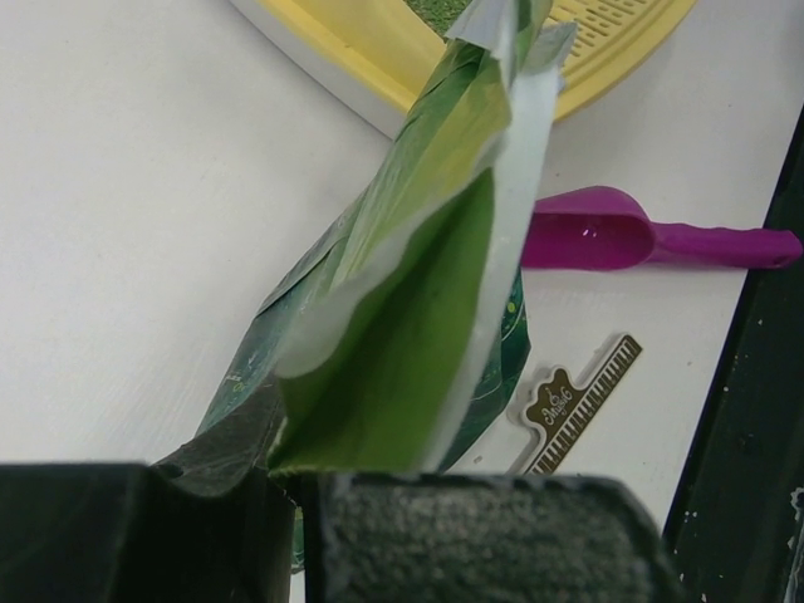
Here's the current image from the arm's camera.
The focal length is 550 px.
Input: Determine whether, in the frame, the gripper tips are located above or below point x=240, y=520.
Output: above
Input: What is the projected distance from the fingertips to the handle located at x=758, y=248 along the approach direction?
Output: 18.0cm
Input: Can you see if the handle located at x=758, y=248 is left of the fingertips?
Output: no
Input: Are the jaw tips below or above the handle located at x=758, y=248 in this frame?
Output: below
